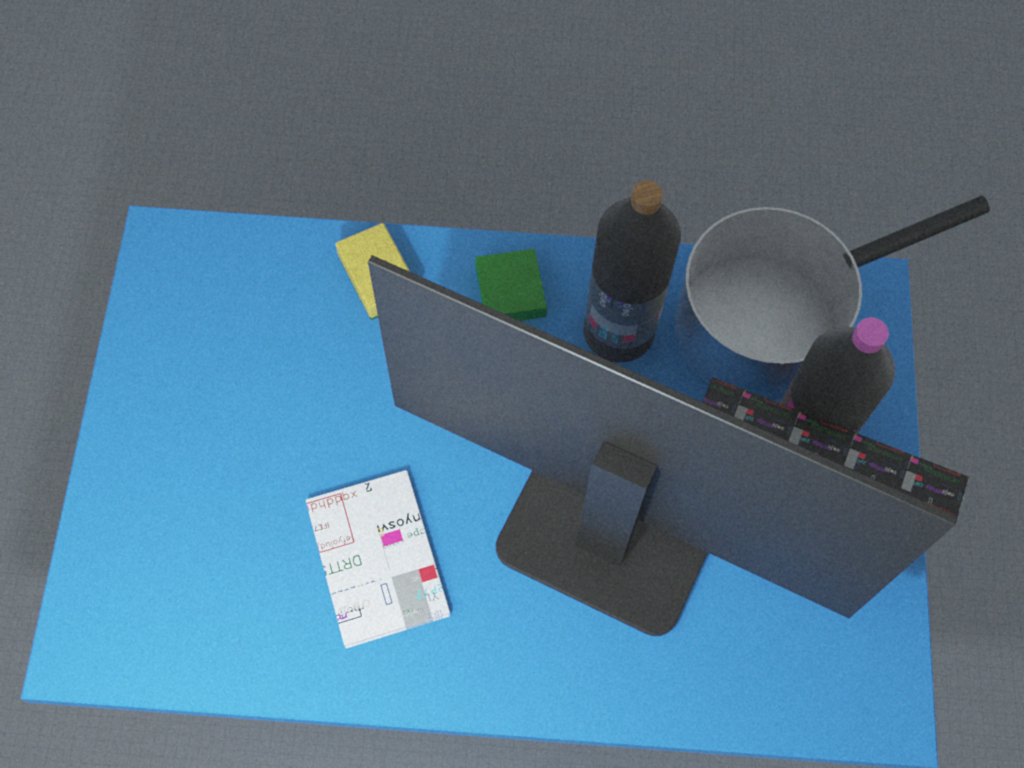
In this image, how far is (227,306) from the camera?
5.101ft

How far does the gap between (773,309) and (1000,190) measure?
131.4 cm

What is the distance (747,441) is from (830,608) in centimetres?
33.9

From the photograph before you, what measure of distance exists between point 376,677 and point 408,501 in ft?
0.648

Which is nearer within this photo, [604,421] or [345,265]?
[604,421]

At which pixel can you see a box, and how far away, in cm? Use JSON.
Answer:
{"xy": [512, 284], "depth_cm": 154.2}

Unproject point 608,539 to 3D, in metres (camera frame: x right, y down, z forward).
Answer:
(0.103, 0.166, 1.356)

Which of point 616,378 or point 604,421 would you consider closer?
point 616,378

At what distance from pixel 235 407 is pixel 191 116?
136.2 cm

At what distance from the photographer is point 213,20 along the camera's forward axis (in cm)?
277.9

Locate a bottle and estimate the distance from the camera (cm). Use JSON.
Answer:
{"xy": [630, 274], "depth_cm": 132.9}

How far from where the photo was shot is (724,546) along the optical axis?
1290mm

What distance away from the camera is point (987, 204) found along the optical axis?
1.459 m

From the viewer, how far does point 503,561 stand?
1423 millimetres

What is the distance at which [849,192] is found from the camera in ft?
8.619

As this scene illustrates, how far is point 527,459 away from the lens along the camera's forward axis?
52.72 inches

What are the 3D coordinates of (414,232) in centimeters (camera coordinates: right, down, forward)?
(-12.2, -19.0, 159.9)

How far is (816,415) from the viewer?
130.9cm

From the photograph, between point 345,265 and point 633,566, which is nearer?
point 633,566
